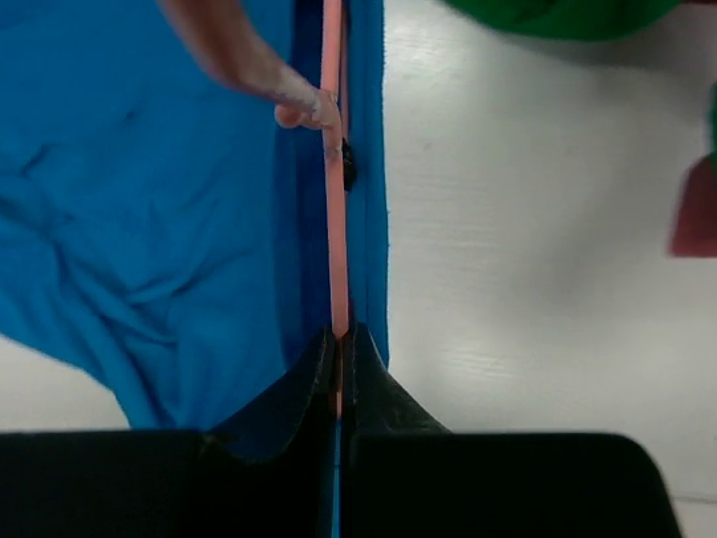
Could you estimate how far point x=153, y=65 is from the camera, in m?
0.314 m
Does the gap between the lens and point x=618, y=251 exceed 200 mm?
Yes
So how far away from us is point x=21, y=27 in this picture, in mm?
312 mm
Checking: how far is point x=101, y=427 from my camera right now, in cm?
37.0 cm
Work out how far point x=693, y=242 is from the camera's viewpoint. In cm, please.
19.8 cm
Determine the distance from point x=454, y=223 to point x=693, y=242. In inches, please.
6.6 in
